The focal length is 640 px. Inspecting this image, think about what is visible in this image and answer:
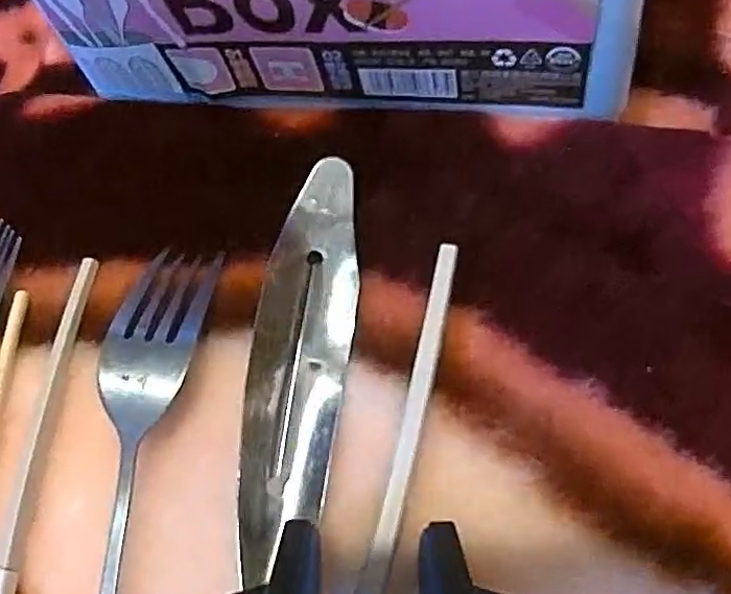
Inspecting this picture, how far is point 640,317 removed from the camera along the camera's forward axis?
13.2 centimetres

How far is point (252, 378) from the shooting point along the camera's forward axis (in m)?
0.140

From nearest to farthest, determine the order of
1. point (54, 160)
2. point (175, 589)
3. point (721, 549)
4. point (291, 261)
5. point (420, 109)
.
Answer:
point (721, 549) → point (175, 589) → point (291, 261) → point (420, 109) → point (54, 160)

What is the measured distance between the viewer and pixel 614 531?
11.4 centimetres

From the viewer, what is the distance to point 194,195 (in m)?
0.177

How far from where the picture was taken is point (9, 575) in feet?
0.438

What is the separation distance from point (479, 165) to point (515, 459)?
75 millimetres

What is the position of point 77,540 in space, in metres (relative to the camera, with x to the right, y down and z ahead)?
(-0.071, 0.058, 0.138)

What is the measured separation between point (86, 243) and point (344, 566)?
4.70 inches

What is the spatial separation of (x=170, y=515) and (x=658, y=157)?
148mm

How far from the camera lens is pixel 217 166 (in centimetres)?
18.1

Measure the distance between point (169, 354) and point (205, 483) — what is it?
3.1cm

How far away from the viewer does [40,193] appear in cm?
19.2

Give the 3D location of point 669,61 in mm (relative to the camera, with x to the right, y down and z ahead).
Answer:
(98, -80, 183)

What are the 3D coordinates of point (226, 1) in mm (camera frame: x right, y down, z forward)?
(-35, -77, 150)

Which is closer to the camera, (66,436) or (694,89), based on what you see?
(66,436)

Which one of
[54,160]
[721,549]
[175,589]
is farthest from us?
[54,160]

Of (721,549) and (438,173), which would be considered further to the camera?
(438,173)

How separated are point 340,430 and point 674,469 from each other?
71 mm

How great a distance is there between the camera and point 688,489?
0.114m

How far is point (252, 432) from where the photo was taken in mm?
135

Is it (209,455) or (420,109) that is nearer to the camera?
(209,455)

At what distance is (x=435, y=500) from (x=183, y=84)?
146 mm
